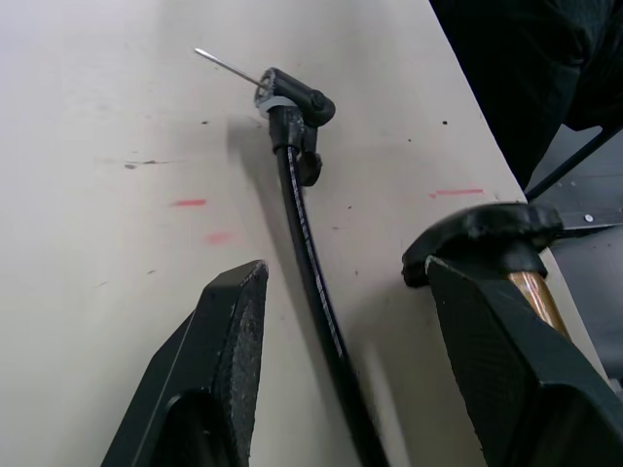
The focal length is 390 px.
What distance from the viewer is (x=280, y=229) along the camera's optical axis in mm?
134

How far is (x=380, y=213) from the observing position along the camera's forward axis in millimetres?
142

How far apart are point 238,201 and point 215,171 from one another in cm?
1.7

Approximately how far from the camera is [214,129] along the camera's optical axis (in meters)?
0.156

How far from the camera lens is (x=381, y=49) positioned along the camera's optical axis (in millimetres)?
196

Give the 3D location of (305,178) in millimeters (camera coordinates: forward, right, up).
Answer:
(143, -3, 19)

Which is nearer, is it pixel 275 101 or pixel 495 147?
pixel 275 101

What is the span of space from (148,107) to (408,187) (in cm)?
11.1

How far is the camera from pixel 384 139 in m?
0.163

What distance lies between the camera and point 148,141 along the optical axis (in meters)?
0.150

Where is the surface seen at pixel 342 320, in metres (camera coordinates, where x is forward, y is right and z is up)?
(0.117, 0.009, -0.028)

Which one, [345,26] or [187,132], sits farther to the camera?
[345,26]

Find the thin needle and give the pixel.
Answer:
(229, 66)

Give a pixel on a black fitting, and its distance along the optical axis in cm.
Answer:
[292,97], 13.5 cm

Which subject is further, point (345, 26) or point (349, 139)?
point (345, 26)

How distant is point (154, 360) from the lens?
6.4 centimetres

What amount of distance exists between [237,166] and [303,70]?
0.215 ft

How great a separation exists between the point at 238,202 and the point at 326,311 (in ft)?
0.170

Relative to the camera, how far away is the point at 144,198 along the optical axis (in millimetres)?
136
